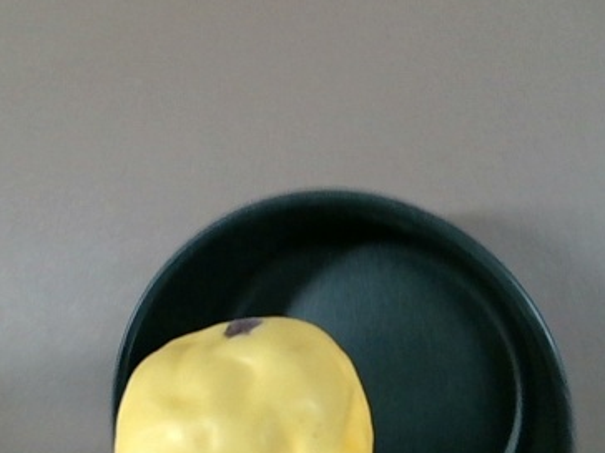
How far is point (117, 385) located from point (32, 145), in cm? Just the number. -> 18.7
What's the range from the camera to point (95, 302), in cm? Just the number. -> 35.0
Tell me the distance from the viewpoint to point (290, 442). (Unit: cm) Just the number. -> 11.8
